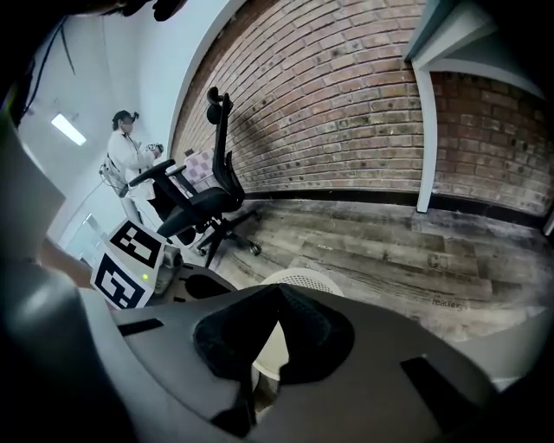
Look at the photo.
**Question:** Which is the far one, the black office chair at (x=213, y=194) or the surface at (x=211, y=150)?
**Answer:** The surface at (x=211, y=150) is deeper.

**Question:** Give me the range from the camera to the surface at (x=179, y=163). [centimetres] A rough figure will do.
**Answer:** The camera is 251 cm from the surface at (x=179, y=163).

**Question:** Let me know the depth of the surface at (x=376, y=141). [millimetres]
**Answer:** 505 mm, roughly.

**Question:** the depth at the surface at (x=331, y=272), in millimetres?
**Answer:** I'd say 549 mm.

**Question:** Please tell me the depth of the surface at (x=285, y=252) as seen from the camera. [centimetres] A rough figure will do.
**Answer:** 76 cm or so.

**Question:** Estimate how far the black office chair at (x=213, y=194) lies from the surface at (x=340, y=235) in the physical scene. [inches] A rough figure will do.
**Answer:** Estimated: 31 in.

